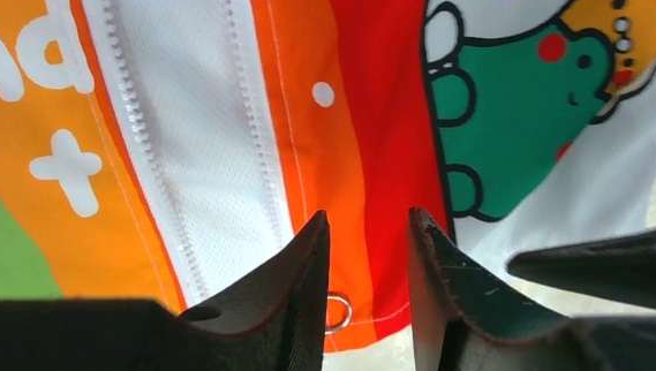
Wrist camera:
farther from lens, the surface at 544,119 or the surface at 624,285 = surface at 544,119
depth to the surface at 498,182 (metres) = 0.19
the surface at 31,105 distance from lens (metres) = 0.15
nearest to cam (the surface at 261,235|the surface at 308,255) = surface at 308,255
